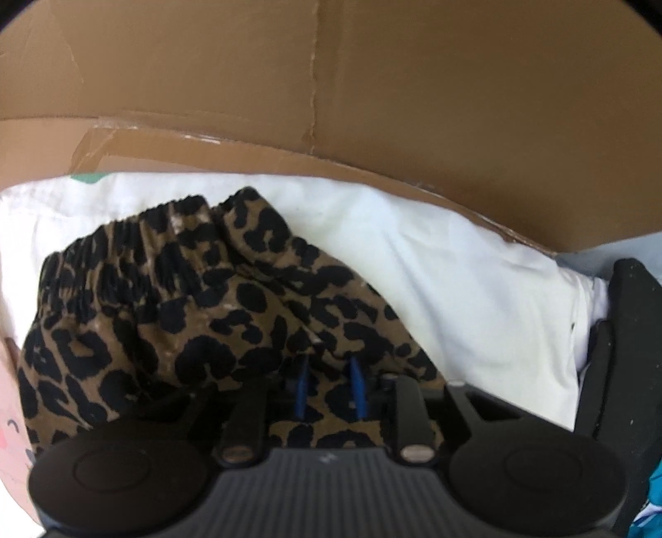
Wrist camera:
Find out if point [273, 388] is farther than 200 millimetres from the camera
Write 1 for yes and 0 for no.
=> 0
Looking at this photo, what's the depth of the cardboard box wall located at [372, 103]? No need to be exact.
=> 139 millimetres
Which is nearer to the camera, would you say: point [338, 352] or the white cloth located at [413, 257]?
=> Point [338, 352]
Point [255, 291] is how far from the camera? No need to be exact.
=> 118 millimetres
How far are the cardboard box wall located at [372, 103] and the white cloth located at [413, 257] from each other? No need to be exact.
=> 87 millimetres
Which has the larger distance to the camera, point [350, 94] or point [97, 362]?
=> Point [350, 94]
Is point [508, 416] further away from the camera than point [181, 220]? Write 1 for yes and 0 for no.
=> 0
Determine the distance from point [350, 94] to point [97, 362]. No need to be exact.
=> 169 millimetres
